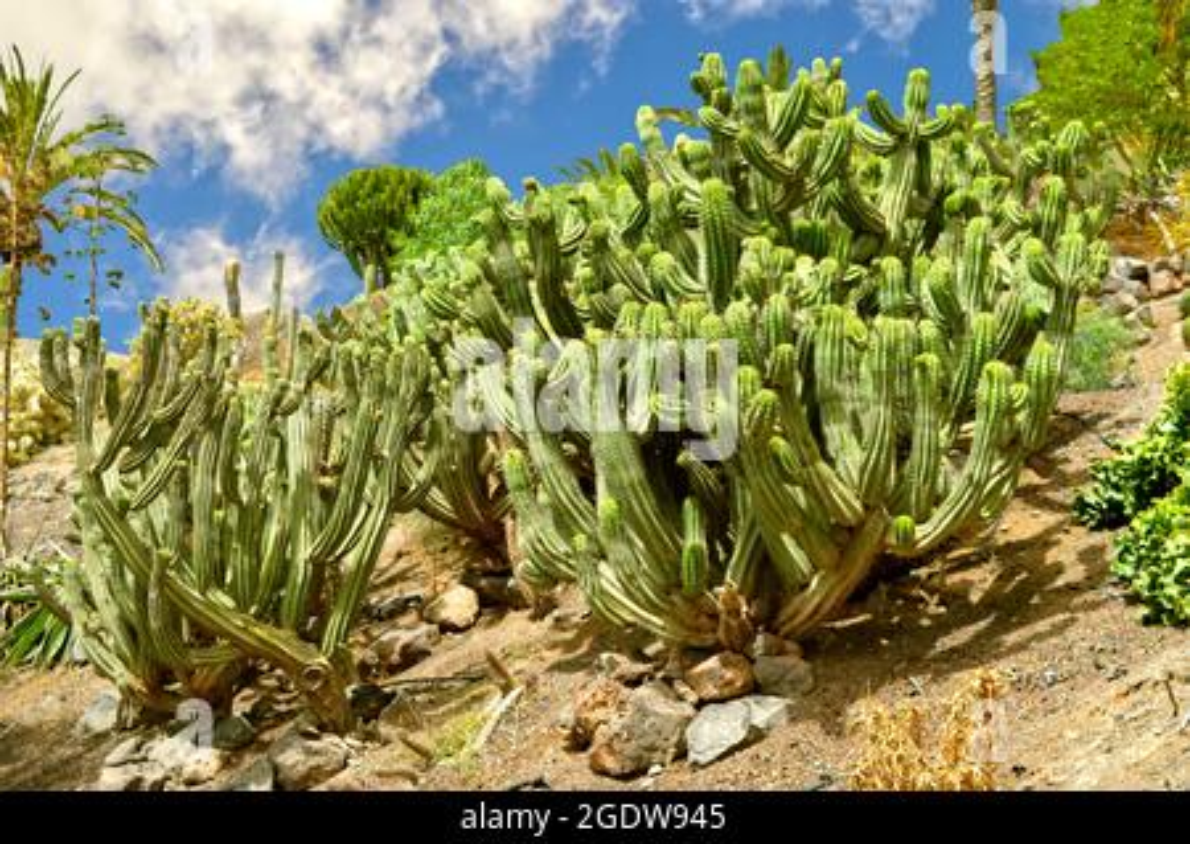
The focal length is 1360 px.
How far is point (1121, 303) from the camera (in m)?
12.984
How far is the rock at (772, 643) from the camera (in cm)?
671.9
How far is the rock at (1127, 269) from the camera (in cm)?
1401.6
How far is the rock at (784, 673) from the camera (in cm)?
657.8
